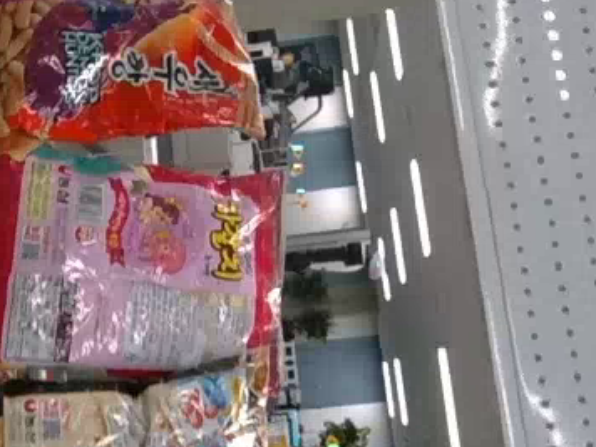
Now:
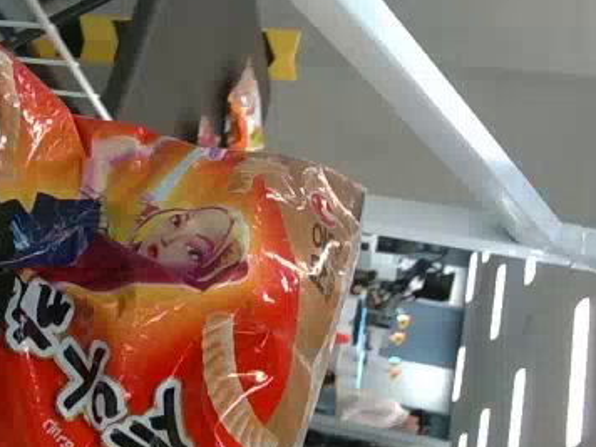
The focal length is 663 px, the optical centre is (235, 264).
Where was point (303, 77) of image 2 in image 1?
out of view
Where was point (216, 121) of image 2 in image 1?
out of view
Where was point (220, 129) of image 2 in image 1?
out of view
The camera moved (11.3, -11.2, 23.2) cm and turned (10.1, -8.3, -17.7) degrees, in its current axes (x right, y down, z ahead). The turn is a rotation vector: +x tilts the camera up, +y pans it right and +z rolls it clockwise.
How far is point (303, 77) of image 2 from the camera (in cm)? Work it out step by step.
In image 1: out of view, so can't triangulate
Estimated depth: about 187.7 cm
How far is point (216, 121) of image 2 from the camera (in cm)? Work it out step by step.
In image 1: out of view, so can't triangulate
Estimated depth: about 132.8 cm
